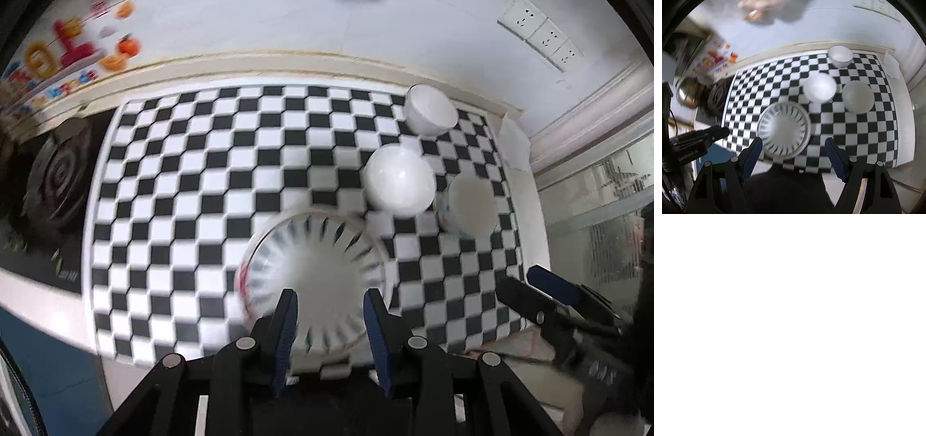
Can you tell how far the spot at (x=800, y=149) is from the camera? About 29.6 cm
Determine the distance from the checkered mat at (x=852, y=135) to the spot at (x=726, y=145). About 58.9 cm
The small white bowl at (x=840, y=56) — depth? About 37.9 cm
Tell me how far into the scene the checkered mat at (x=852, y=135) sits, measured from the camera. About 29.3 cm
Which one is more in the foreground, the flower-printed bowl at (x=858, y=97) or the dome-like white bowl at (x=819, y=90)? The flower-printed bowl
